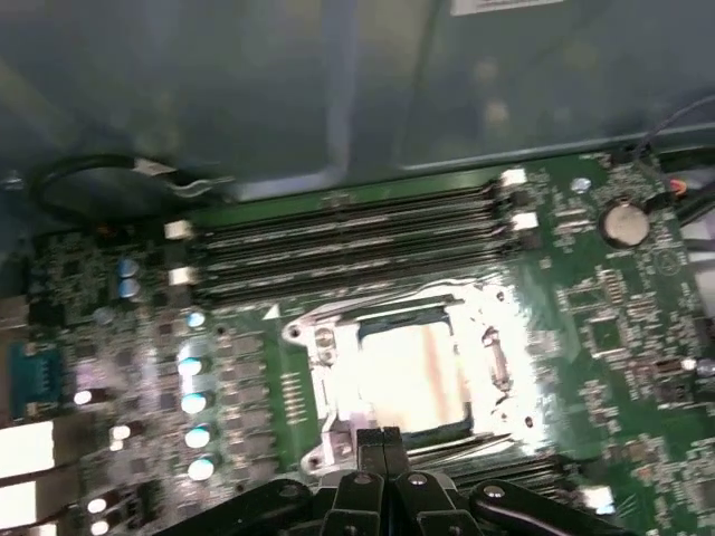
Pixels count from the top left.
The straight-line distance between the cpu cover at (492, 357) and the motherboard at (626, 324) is 6.8 centimetres.
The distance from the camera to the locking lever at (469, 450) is 18.7 centimetres.
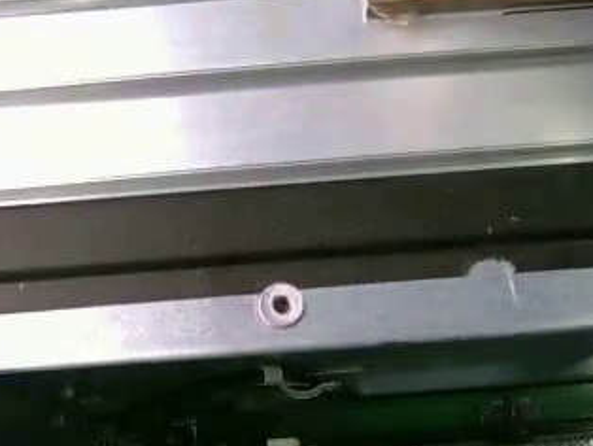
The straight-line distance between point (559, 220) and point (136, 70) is 22.7 centimetres.
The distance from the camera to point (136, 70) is 28.3 centimetres.
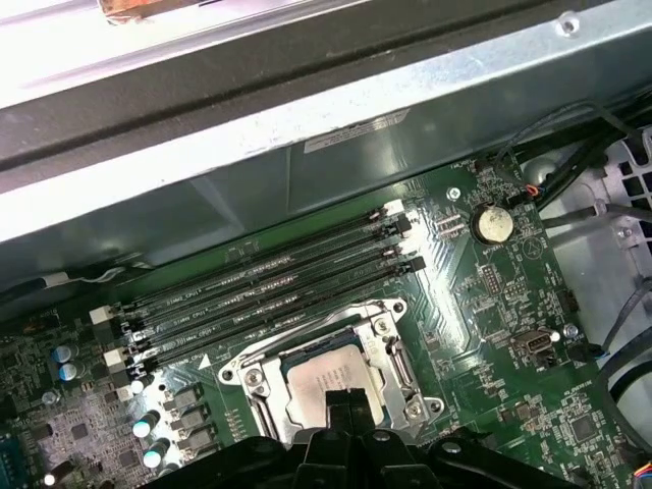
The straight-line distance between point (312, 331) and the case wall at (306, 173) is 9.9 centimetres.
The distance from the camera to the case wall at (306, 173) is 13.4 centimetres.
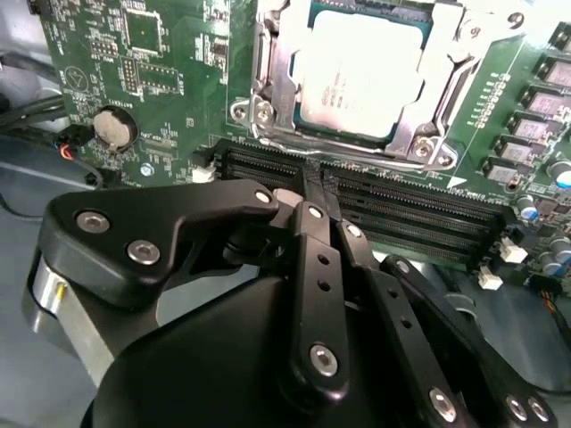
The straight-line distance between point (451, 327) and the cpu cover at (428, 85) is 8.7 centimetres.
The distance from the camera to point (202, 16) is 14.0 centimetres.
